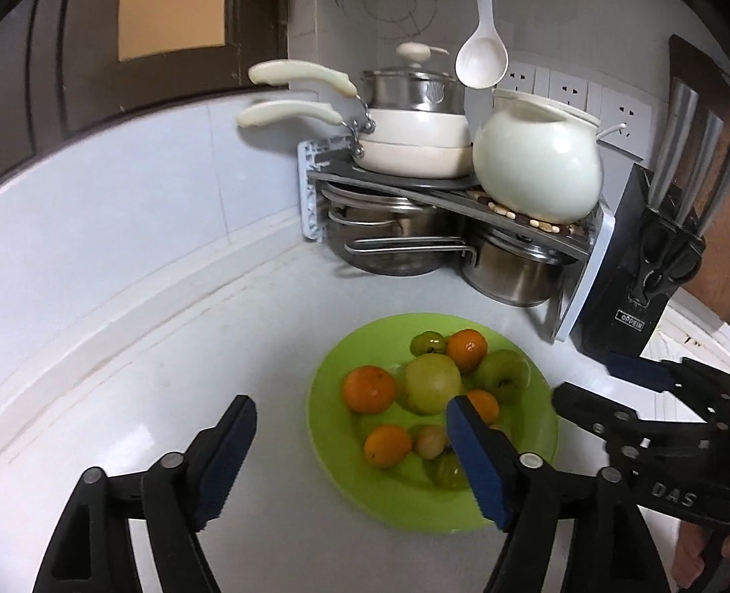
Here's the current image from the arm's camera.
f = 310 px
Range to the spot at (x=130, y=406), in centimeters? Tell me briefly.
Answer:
The camera sees the spot at (x=130, y=406) at a depth of 22.8cm.
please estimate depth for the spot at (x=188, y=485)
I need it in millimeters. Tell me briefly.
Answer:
The camera is separated from the spot at (x=188, y=485) by 59mm.
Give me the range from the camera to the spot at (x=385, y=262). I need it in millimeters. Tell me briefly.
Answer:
Seen from the camera, the spot at (x=385, y=262) lies at a depth of 405mm.
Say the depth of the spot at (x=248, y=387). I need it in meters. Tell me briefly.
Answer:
The estimated depth of the spot at (x=248, y=387) from the camera is 0.264m.
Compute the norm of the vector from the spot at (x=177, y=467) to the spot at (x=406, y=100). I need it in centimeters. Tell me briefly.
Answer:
Between the spot at (x=177, y=467) and the spot at (x=406, y=100), the distance is 39.4cm.
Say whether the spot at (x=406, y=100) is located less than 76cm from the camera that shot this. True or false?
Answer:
True.
